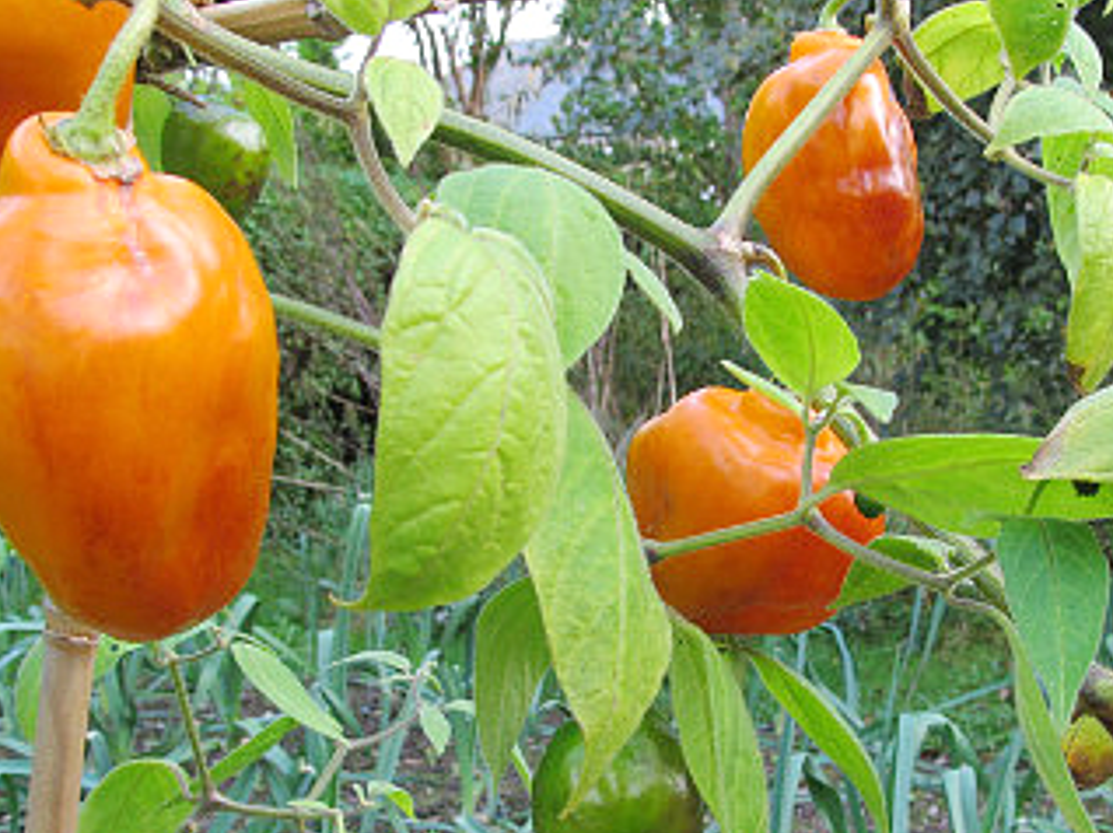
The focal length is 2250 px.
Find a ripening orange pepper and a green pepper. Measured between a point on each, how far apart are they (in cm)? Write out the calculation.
Ripening orange pepper: pixel (113, 386), depth ~ 26.9 cm
Green pepper: pixel (617, 827), depth ~ 41.5 cm
Difference across the image ~ 9.4 cm
Depth difference = 41.5 - 26.9 = 14.6 cm
Distance = sqrt(difference across the image**2 + depth difference**2) = sqrt(9.4**2 + 14.6**2) = 17.4 cm
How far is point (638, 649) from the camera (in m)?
0.30
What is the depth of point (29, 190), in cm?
27.8
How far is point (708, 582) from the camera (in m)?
0.40
